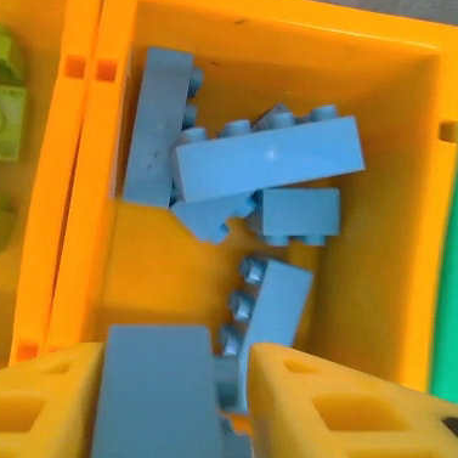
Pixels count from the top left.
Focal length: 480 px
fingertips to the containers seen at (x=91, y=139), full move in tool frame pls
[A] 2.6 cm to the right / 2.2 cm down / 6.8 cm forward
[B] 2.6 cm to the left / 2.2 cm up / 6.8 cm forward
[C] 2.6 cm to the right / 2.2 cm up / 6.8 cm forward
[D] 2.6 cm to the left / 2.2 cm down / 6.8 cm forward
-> [B] 2.6 cm to the left / 2.2 cm up / 6.8 cm forward
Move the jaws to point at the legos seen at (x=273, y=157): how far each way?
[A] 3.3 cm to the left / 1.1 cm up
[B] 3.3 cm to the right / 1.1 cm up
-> [B] 3.3 cm to the right / 1.1 cm up
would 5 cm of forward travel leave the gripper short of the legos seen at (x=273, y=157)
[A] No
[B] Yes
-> [B] Yes
